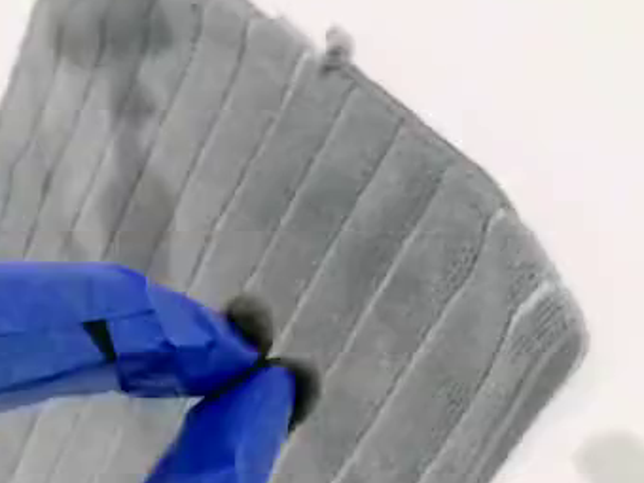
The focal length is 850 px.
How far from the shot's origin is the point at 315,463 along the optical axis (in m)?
0.30

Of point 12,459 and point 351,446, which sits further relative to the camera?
point 12,459

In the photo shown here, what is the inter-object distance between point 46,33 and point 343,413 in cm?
24.7

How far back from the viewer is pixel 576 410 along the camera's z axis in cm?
24.3

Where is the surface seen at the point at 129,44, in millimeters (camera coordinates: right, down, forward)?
(-83, -85, 379)

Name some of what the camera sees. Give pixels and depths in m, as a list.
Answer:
- towel [360,216]: 0.295 m

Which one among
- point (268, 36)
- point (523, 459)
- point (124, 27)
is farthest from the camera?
point (124, 27)

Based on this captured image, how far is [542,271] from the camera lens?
0.25 meters

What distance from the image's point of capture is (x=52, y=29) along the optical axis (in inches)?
16.52

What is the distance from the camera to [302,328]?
12.13 inches

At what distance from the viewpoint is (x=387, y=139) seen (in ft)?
0.95

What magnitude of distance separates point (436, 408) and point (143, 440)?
0.483 ft

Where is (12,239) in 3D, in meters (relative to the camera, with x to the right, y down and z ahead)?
(-0.155, -0.001, 0.435)

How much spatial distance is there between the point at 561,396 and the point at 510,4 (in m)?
0.12

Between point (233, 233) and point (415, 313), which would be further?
point (233, 233)

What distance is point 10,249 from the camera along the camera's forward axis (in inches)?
17.18

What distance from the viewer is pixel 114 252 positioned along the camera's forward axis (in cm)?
37.9

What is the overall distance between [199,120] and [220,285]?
6.7cm
